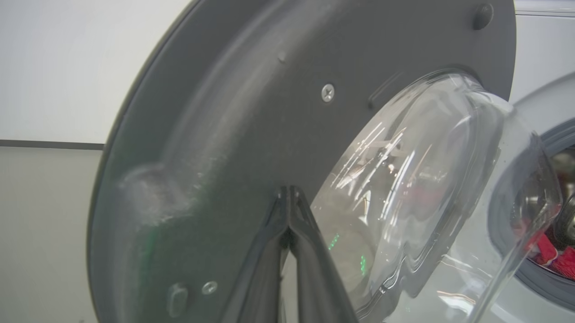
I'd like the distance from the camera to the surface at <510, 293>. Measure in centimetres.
Around 39.9 centimetres

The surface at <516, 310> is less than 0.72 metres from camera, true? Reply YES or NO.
YES

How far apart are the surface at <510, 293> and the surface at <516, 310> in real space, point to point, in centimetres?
Around 3.5 centimetres

